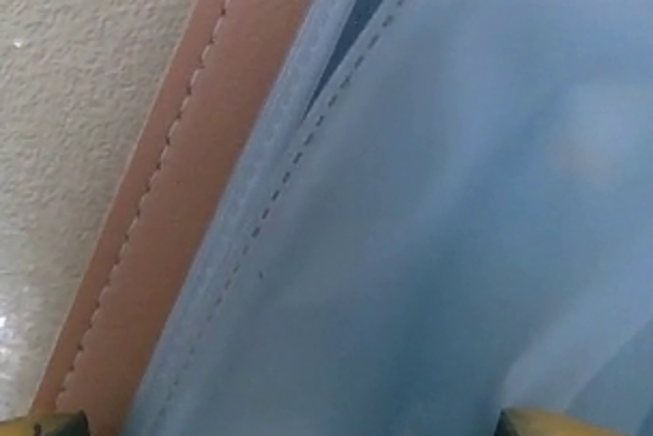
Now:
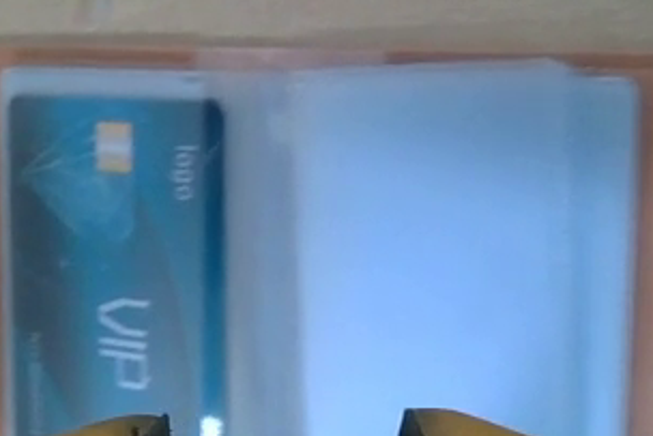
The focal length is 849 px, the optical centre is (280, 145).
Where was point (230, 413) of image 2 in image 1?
out of view
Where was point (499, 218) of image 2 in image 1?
out of view
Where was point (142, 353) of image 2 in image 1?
out of view
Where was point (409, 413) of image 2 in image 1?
on the gripper
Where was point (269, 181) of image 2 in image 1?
out of view
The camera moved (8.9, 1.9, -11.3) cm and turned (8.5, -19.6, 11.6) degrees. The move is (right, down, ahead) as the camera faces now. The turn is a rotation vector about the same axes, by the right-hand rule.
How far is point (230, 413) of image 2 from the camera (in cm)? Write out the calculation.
Same point in image 1: out of view, so can't triangulate
Depth ≈ 18.3 cm
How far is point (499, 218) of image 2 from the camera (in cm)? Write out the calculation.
Same point in image 1: out of view, so can't triangulate
Depth ≈ 16.0 cm
